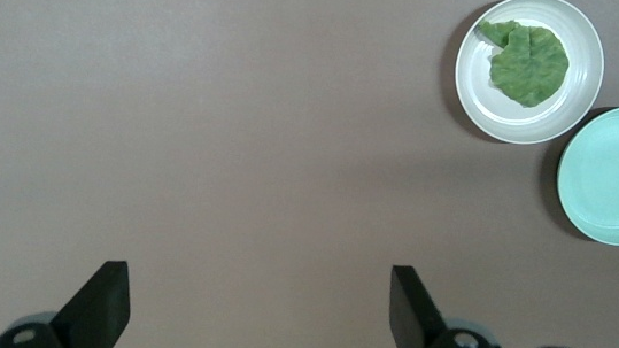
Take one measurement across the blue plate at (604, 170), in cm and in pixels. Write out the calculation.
True size: about 18.4 cm
Edges: (604, 114), (604, 242)
Size in pixels = 242 - 114 = 128 px
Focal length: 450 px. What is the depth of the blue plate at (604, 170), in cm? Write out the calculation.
Distance = focal length * true size / size in pixels = 450 * 18.4 / 128 = 64.7 cm
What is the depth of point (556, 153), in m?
0.628
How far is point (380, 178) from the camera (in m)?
0.630
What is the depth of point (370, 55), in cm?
60.8
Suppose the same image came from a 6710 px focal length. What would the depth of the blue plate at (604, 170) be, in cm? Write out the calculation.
Distance = focal length * true size / size in pixels = 6710 * 18.4 / 128 = 964.6 cm
